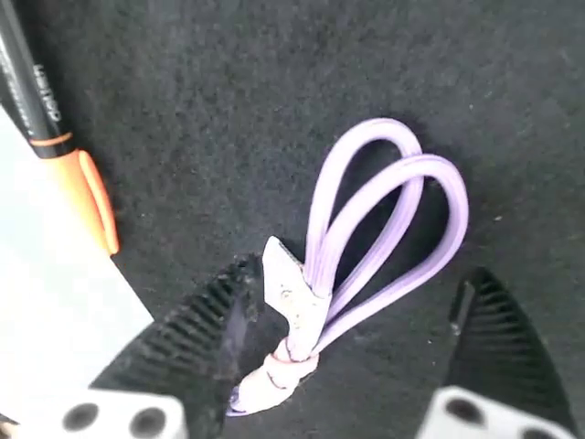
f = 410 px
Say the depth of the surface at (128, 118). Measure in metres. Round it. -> About 0.13 metres.
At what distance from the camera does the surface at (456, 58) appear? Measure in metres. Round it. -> About 0.11 metres.
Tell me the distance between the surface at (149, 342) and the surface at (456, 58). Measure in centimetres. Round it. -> About 10 centimetres.
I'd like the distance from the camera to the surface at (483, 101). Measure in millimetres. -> About 113 millimetres.
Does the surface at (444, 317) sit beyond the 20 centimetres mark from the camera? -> No.
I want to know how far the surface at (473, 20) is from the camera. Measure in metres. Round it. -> About 0.10 metres.
